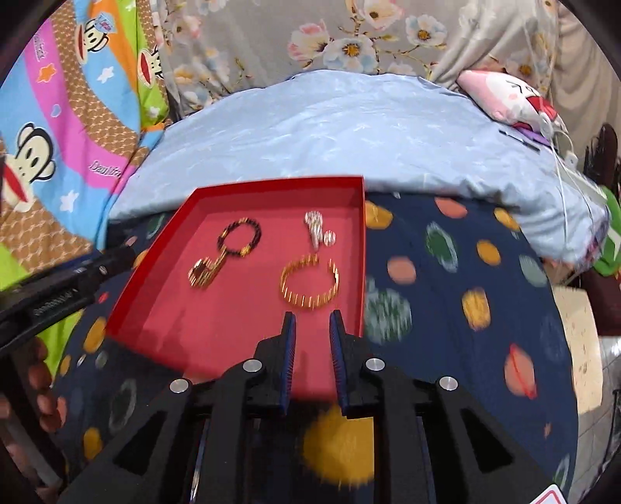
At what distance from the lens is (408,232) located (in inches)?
10.49

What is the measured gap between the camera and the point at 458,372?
0.513 feet

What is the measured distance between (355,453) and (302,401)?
0.060 meters

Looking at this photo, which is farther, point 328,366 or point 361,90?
point 361,90

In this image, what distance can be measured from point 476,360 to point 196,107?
1.302 metres

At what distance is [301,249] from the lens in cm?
27.2

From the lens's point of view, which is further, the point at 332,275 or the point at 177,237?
the point at 177,237

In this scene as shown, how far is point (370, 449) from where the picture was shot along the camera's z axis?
5.14 inches

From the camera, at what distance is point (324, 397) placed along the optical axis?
164 mm

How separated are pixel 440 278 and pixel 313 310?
13.3 centimetres

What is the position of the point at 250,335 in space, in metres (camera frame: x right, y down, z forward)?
(-0.056, 0.068, 0.209)

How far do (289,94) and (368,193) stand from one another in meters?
0.685

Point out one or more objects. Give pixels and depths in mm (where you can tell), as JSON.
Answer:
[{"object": "gold watch", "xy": [204, 271], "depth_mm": 254}, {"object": "dark bead bracelet", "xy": [240, 237]}, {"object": "gold chain bracelet", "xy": [309, 283]}, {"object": "navy planet-print cloth", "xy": [446, 310], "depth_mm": 196}, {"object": "red tray", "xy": [163, 317], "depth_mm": 230}]

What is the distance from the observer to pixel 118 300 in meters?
0.190

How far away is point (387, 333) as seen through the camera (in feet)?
0.628

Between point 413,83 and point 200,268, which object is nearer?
point 200,268

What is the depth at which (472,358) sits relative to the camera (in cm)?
16.1

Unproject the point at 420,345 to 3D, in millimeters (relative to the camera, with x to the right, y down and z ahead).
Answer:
(91, 71, 180)
